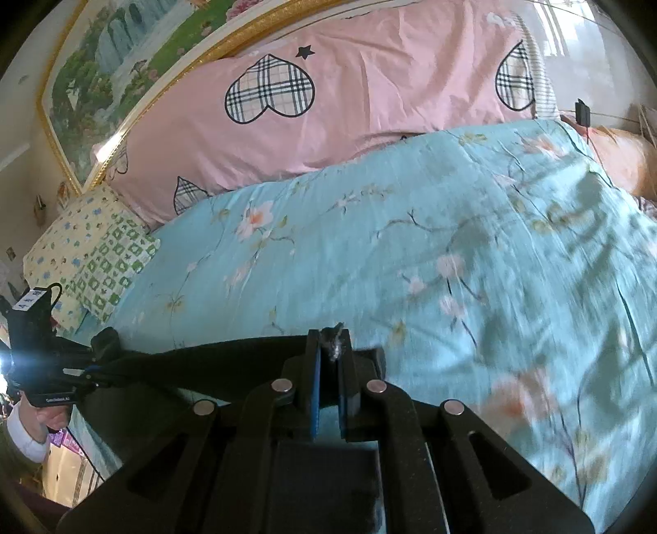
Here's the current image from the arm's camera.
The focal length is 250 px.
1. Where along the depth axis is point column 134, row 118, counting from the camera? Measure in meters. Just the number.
0.663
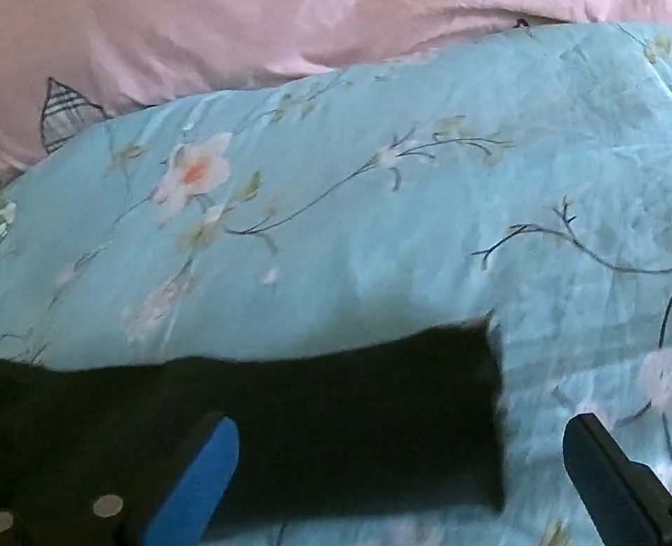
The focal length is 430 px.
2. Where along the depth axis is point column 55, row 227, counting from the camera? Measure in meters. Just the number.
0.461
